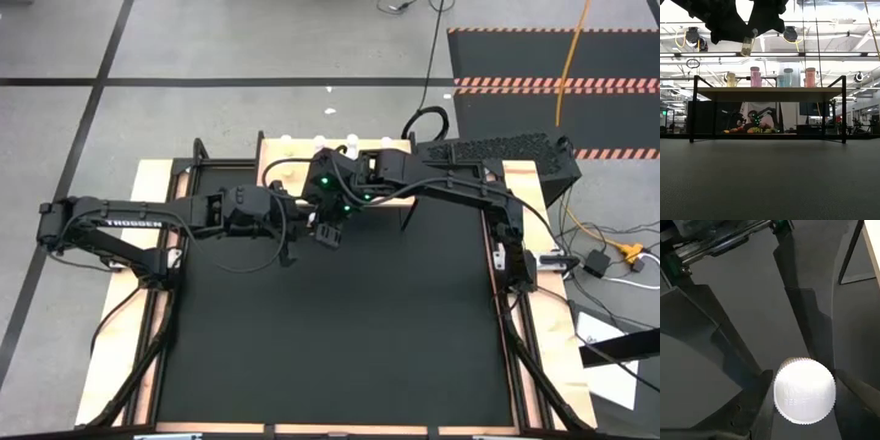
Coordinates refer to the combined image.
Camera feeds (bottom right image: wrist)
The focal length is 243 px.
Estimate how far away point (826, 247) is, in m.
0.09
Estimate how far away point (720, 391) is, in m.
0.36
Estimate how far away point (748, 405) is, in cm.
7.0
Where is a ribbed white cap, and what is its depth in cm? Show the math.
Pixel: (804, 391)
Endpoints: (804, 358), (804, 424)
Size in the image = 424 - 358 = 66 px
True size: about 2.8 cm
Distance from the camera = focal length * true size / size in the image = 243 * 2.8 / 66 = 10.3 cm
